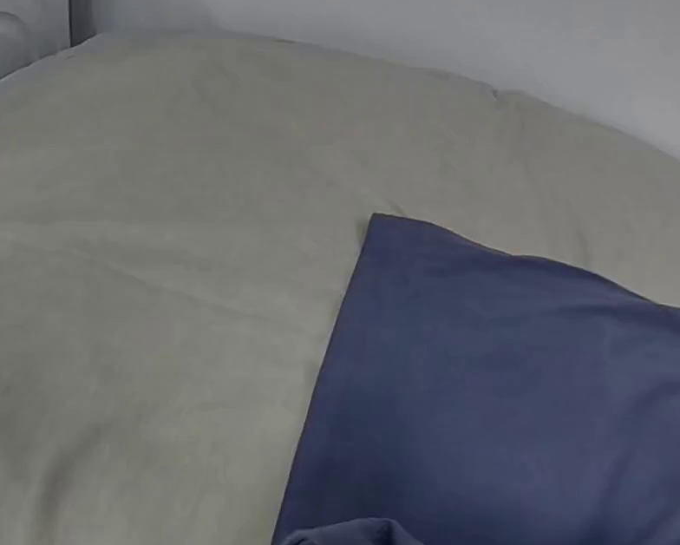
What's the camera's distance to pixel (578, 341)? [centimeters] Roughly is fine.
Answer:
Around 33 cm.
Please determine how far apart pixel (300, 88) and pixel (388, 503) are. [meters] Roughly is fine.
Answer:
It comes to 0.61 m.
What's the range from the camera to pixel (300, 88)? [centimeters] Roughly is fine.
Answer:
Around 70 cm.
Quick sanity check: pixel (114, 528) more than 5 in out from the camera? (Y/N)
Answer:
Y
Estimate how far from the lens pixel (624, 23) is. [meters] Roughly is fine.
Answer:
0.82 m, roughly.
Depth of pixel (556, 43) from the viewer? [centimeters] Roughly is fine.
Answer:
Around 89 cm.
